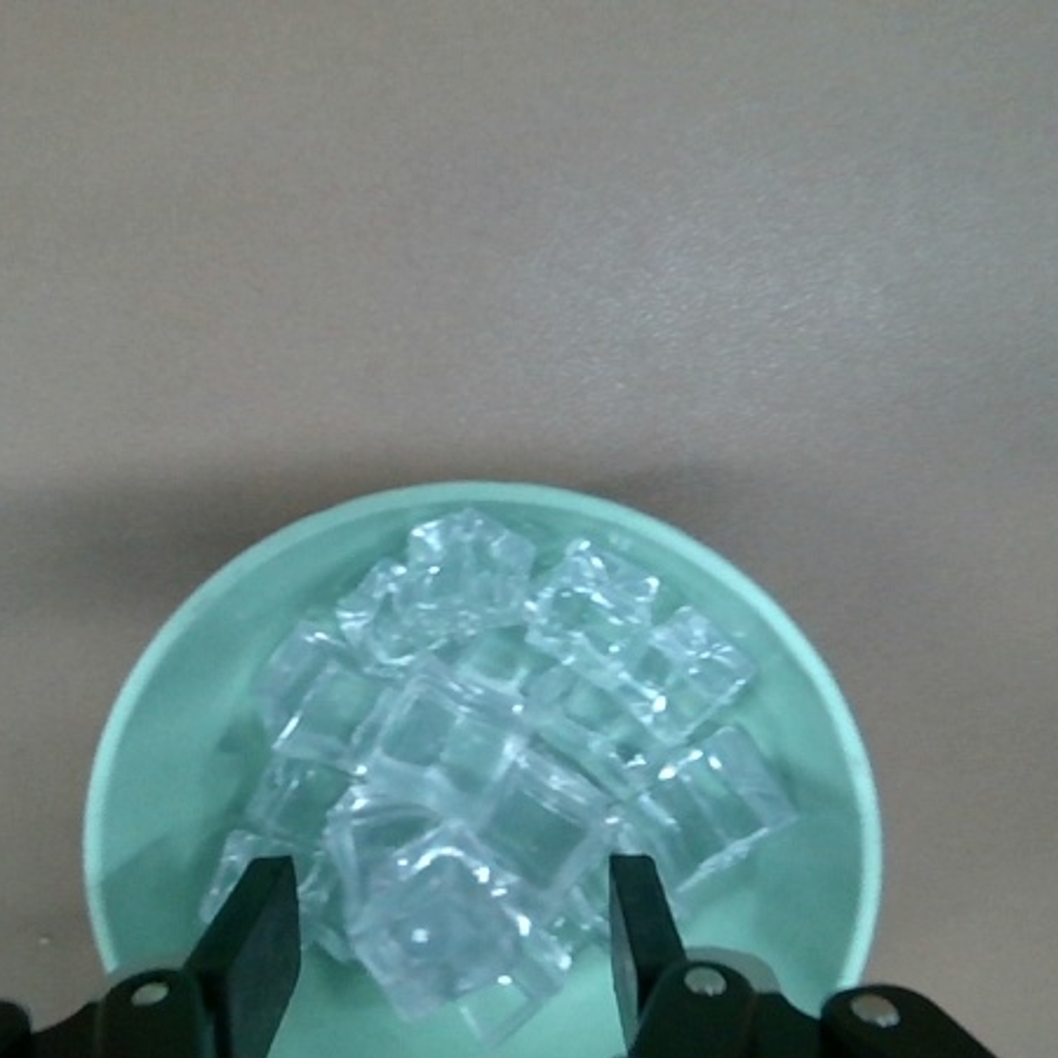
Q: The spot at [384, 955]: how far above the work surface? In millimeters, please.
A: 29
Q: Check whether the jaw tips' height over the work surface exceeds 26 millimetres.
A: yes
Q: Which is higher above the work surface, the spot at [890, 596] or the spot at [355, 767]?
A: spot at [355, 767]
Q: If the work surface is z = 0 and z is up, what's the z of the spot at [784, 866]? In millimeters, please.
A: 37
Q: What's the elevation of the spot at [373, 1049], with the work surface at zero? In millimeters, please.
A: 31
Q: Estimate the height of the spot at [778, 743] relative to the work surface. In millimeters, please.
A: 35
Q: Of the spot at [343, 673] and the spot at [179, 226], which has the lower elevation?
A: spot at [179, 226]
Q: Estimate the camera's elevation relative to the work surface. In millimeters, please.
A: 194
